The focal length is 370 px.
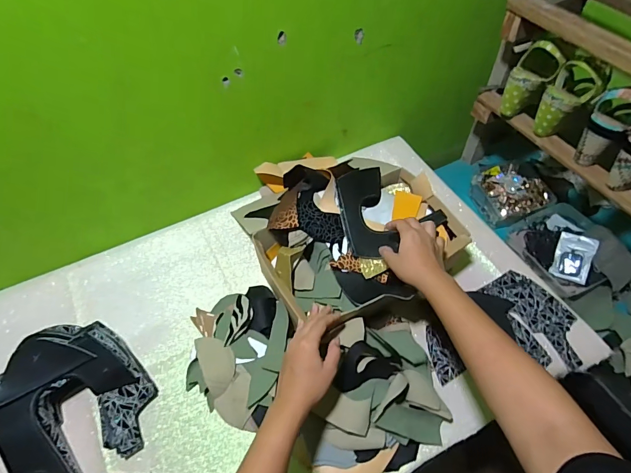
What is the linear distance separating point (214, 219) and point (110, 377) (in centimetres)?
35.3

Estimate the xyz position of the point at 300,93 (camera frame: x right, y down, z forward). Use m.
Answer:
(-0.027, -0.266, 0.700)

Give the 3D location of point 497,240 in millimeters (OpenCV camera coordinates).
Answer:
(353, 8, 701)

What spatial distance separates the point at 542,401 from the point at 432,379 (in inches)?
11.07

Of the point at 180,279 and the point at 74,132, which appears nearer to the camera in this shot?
the point at 74,132

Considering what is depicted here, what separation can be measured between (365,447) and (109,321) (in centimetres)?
49.0

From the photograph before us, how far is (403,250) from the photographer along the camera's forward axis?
0.510 metres

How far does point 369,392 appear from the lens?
1.723 ft

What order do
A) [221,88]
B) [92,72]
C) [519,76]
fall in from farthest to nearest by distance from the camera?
[519,76] → [221,88] → [92,72]

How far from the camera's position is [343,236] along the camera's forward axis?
635 mm

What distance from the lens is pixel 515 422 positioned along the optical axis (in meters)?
0.323

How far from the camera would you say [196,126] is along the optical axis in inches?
26.17

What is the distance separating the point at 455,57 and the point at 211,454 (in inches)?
35.15

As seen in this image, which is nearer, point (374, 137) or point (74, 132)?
point (74, 132)

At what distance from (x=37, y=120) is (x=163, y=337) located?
381 millimetres

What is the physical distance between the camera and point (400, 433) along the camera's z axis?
1.702ft

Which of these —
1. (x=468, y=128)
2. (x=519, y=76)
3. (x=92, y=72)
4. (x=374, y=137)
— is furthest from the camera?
(x=468, y=128)

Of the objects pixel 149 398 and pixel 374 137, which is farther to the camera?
pixel 374 137

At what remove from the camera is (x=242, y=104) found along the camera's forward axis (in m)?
0.665

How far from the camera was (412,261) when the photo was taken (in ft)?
1.620

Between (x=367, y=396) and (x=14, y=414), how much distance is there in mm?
489

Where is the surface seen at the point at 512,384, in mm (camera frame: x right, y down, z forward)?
(188, 141, 339)

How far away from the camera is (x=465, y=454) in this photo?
111.9cm
